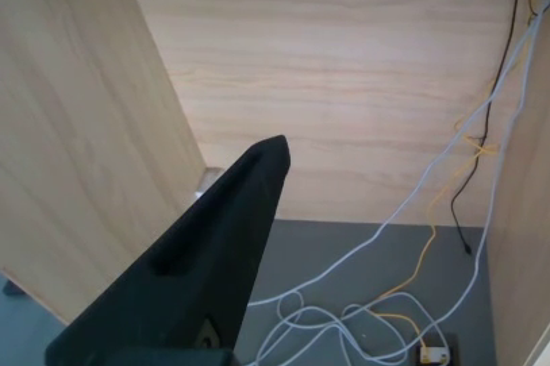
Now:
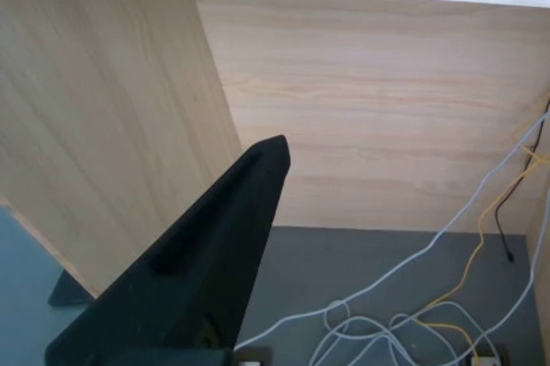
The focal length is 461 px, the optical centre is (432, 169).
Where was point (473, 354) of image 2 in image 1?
[421, 344]
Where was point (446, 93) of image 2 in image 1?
[390, 84]
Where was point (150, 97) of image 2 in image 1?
[76, 83]
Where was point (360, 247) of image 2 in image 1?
[318, 239]
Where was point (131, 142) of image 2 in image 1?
[51, 126]
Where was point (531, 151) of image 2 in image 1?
[477, 143]
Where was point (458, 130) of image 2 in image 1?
[406, 121]
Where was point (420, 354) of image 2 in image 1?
[370, 344]
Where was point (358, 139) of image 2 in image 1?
[308, 130]
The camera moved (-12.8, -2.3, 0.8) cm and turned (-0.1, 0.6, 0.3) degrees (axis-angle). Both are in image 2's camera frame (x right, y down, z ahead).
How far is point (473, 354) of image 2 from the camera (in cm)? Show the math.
Same point in image 1: (421, 344)
Lens distortion: small
Without the rotation = (421, 344) rotated by (0.1, -0.6, -0.3) degrees = (417, 343)
Shift in x = 417 - 473 = -56 px
Pixels from centre = 417 - 432 = -15 px
Depth = (focal length * move right - pixels from centre * move ahead) / shift = (461 * (-12.8) - (-15) * 0.8) / (-56) = (-5900.8 - (-12)) / (-56) = -5888.8 / (-56) = 105.2 cm
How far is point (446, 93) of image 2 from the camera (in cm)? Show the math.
Same point in image 1: (390, 84)
Lens distortion: small
Without the rotation = (390, 84) rotated by (0.1, -0.6, -0.3) degrees = (385, 83)
Shift in x = 385 - 446 = -61 px
Pixels from centre = 385 - 432 = -47 px
Depth = (focal length * move right - pixels from centre * move ahead) / shift = (461 * (-12.8) - (-47) * 0.8) / (-61) = (-5900.8 - (-37.6)) / (-61) = -5863.2 / (-61) = 96.1 cm
